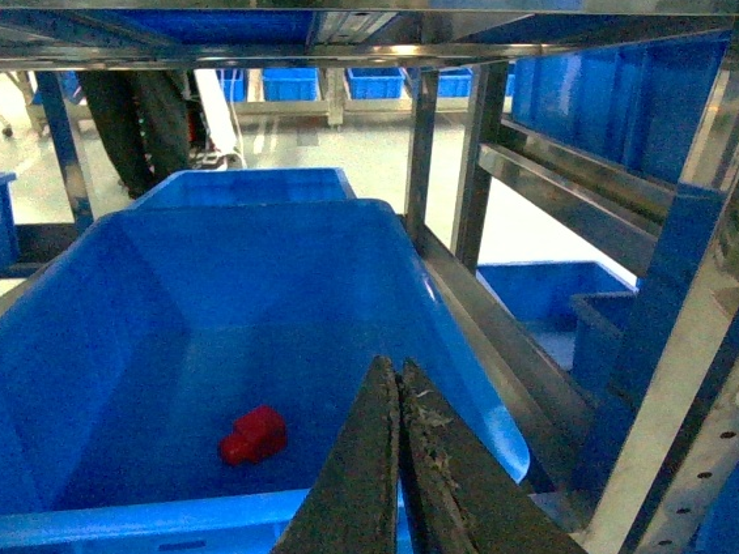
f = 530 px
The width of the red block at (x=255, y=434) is 41mm.
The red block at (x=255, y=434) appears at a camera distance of 471mm.
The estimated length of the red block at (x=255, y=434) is 63mm.
